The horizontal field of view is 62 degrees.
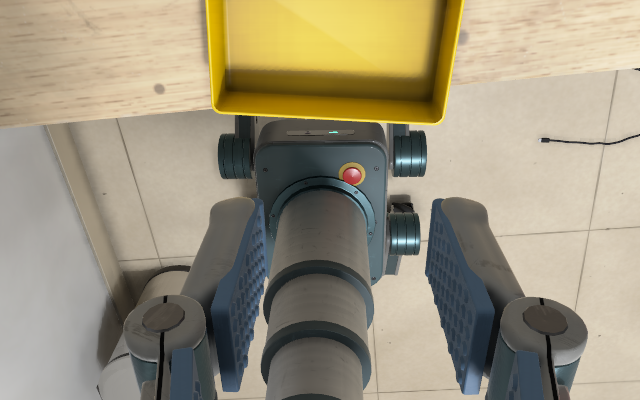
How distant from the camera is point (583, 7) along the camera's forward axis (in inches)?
12.77

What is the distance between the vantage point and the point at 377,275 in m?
1.056

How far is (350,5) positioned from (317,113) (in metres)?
0.069

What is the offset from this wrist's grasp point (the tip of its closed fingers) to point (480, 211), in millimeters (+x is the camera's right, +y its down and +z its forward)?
(33, -14, -3)

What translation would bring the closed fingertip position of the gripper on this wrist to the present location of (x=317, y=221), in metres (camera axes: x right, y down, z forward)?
(-0.011, 0.018, 0.717)

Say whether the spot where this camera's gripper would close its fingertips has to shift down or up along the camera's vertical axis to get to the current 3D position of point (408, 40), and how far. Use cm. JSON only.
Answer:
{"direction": "up", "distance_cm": 11.6}

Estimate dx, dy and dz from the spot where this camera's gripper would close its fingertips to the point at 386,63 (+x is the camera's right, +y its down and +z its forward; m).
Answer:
(0.036, -0.104, 0.208)

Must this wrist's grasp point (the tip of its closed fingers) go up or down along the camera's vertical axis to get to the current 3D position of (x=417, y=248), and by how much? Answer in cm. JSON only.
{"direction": "down", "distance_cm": 8.2}

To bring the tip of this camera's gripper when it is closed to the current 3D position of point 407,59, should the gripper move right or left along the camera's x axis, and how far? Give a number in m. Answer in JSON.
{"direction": "right", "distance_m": 0.049}

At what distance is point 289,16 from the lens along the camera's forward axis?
330 millimetres

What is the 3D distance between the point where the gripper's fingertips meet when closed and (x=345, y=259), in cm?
65.0

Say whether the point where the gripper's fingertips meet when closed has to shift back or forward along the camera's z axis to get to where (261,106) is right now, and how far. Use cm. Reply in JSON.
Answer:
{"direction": "forward", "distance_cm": 19.7}

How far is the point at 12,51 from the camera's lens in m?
0.348

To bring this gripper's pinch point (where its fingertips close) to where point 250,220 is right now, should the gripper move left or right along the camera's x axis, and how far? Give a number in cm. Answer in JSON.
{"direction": "left", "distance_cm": 2.4}

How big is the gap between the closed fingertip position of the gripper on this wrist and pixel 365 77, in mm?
234

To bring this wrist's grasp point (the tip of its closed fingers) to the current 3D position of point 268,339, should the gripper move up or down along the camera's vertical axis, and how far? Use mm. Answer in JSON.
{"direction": "down", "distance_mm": 164}

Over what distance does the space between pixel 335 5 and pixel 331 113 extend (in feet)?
0.215

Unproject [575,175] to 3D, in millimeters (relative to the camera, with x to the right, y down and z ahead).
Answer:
(656, -63, 1375)

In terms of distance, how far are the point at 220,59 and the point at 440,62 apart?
136 mm

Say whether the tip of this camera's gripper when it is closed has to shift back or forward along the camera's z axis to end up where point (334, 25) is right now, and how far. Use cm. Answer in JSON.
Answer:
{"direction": "forward", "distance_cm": 19.7}
